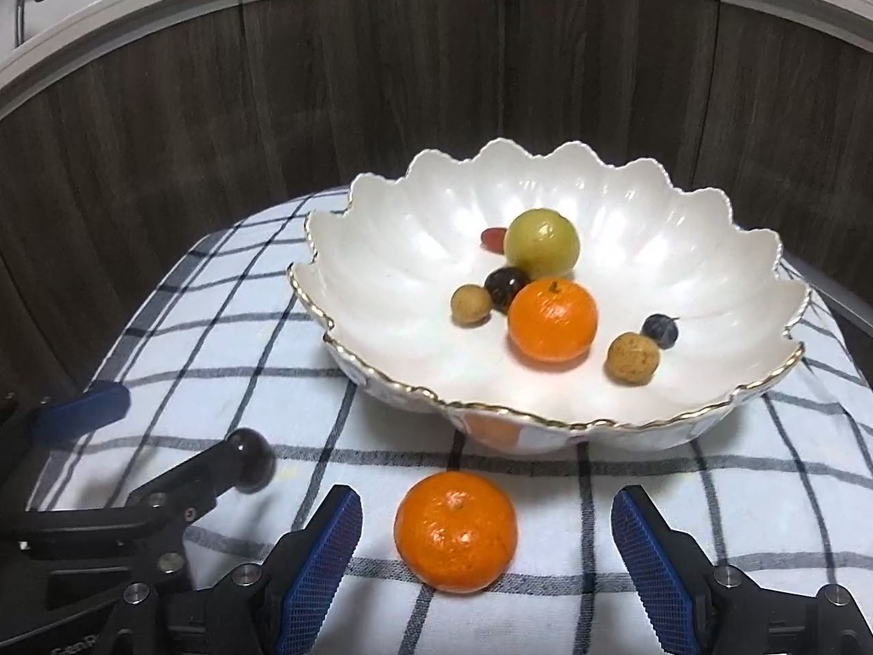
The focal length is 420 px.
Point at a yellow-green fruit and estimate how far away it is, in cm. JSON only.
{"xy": [542, 242], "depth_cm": 23.7}
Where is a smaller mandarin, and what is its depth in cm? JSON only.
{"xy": [550, 315], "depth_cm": 19.9}
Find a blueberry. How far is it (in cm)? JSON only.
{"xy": [505, 285], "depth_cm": 23.5}
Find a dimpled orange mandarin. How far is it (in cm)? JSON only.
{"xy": [455, 528], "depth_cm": 12.9}
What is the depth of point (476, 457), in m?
0.187
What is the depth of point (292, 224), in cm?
35.2
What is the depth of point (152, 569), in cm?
6.9
